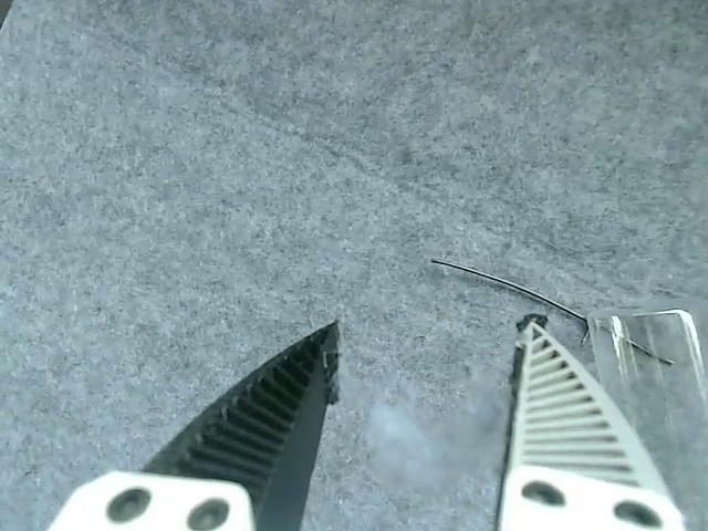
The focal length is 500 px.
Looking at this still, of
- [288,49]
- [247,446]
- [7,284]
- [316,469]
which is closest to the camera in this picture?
[247,446]

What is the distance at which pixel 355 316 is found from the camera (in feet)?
0.798

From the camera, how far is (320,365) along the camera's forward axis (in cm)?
12.4

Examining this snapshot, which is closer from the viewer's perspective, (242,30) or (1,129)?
(242,30)

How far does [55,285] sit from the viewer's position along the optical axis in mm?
283

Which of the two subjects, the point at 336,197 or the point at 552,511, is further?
the point at 336,197

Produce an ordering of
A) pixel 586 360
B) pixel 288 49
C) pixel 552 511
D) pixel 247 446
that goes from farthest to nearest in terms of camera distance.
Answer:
pixel 288 49 > pixel 586 360 > pixel 247 446 > pixel 552 511

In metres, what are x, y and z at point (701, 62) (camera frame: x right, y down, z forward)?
(0.152, -0.088, 0.216)

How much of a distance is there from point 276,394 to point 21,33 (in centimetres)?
32.0

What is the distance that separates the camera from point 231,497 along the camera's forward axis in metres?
0.075

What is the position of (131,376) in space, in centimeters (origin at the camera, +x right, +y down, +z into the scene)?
(-11.9, 5.9, 26.8)

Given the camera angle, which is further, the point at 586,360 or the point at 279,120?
the point at 279,120

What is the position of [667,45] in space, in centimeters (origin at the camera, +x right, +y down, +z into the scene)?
(13.9, -9.7, 22.0)

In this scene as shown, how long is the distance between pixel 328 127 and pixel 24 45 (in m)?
0.204

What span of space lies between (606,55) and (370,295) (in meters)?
0.153

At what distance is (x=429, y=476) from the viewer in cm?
22.9

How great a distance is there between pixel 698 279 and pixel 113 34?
0.325m

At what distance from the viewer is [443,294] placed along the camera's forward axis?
0.769 ft

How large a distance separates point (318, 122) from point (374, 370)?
128mm

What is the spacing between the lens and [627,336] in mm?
215

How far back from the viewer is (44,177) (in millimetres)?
291

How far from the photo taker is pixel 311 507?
24.1 cm

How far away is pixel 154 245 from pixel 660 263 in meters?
0.247
